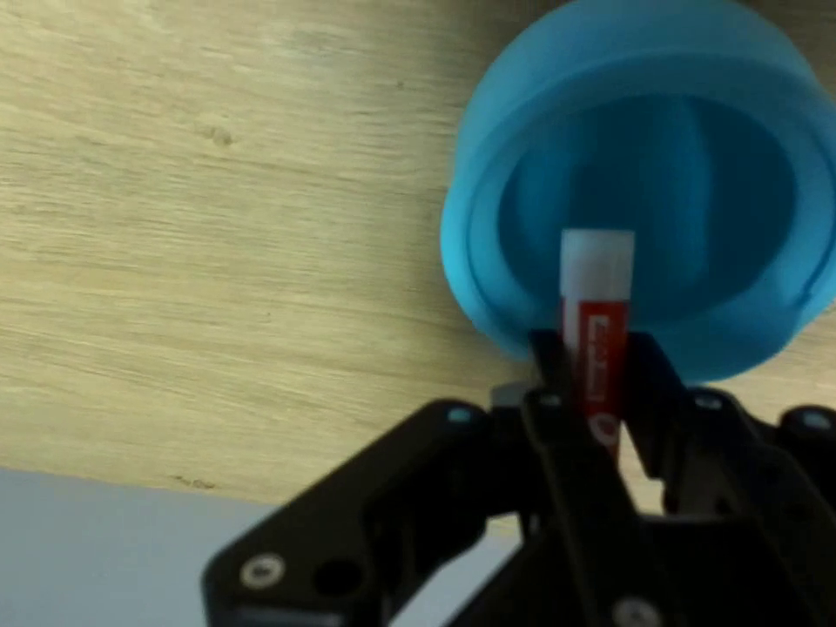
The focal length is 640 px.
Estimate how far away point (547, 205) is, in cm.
19.3
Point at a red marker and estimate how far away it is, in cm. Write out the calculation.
Location: (595, 284)
Edge pixels: (563, 341), (626, 345)
Apparent span = √((626 − 563)² + (345 − 341)²) = 63 px
Actual span ≈ 1.6 cm
Depth = focal length × actual span / apparent span = 640 × 1.6 / 63 = 16.3 cm
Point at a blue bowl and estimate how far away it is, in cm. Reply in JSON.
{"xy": [657, 127], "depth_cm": 18.7}
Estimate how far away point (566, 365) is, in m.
0.146
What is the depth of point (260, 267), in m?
0.273
